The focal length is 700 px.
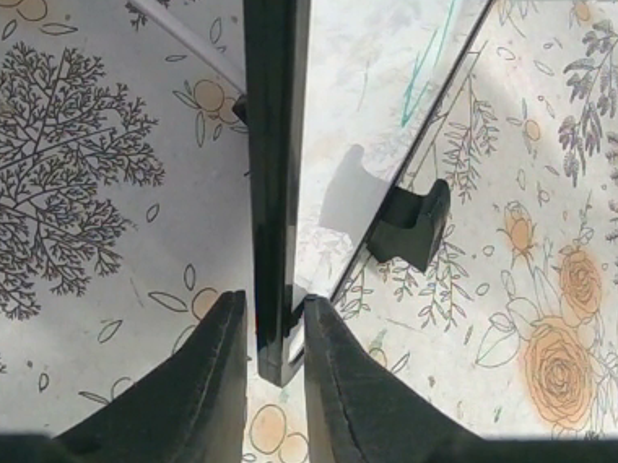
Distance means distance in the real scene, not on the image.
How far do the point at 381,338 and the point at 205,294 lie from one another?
61 millimetres

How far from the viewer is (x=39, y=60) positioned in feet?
0.573

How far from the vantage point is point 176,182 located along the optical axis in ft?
0.621

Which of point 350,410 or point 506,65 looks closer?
point 350,410

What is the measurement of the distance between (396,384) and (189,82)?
13.0cm

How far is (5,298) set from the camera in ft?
0.514

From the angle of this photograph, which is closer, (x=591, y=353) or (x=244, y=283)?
(x=244, y=283)

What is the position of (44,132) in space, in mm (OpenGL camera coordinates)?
(-66, 25, -171)

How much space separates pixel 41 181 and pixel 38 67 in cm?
3.0

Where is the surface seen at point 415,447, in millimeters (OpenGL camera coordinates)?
(11, -22, -72)

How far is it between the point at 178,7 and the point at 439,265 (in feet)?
0.393

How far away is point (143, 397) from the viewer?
8.9 centimetres

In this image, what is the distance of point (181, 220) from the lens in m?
0.188

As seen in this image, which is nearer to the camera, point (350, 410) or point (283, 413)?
point (350, 410)

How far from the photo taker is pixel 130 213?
0.180 metres

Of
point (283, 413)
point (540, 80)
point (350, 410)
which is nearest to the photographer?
point (350, 410)

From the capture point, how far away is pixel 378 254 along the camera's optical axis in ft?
0.729

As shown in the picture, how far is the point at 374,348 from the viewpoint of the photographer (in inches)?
8.48

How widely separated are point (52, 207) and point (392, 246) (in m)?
0.101

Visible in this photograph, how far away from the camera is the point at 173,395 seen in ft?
0.290

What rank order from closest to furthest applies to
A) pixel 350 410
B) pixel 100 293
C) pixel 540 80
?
pixel 350 410, pixel 100 293, pixel 540 80

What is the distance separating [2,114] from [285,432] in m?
0.110

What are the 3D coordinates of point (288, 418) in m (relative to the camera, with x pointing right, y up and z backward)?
(-0.006, -0.051, -0.193)
